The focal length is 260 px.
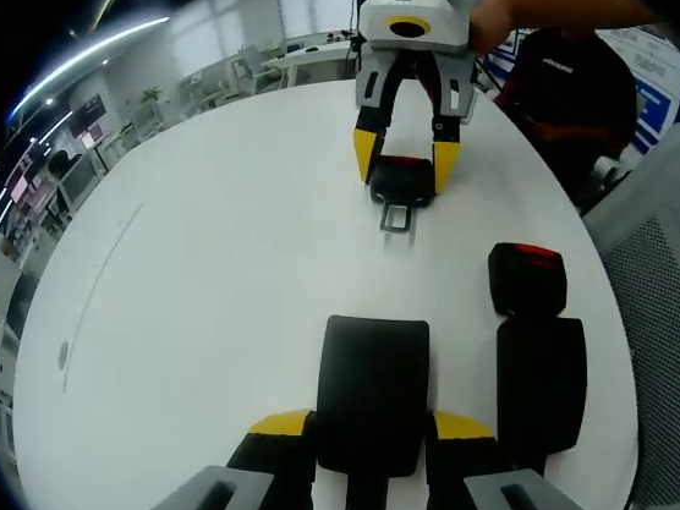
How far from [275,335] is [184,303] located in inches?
3.50

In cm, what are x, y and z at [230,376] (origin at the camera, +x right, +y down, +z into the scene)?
(-7.0, 7.2, 13.7)

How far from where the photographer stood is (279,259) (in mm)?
188

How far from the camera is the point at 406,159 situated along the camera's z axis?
8.14 inches

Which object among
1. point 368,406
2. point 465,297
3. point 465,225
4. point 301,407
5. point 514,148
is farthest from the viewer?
point 514,148

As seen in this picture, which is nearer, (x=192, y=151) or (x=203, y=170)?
(x=203, y=170)

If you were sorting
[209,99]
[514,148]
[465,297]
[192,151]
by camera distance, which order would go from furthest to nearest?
[209,99] > [192,151] > [514,148] > [465,297]

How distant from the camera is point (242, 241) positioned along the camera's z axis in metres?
0.207

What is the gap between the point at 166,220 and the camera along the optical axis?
0.253m

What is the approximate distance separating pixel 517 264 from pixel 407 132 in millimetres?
235

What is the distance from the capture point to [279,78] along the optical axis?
6.656 feet

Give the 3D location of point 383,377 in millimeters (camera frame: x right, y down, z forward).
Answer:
(17, 49, 94)

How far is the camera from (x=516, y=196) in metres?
0.207

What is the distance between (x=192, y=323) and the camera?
0.538 feet

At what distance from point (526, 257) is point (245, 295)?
18.7 centimetres

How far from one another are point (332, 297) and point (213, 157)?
304 mm

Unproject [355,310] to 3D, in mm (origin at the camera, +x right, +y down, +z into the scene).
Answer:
(9, 34, 156)

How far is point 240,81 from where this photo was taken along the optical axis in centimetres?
290.5

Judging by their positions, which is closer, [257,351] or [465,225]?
[257,351]

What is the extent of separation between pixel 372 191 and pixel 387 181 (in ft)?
0.048

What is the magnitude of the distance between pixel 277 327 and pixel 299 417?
7.3cm

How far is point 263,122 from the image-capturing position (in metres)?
0.382

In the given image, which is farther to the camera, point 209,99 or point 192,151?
point 209,99
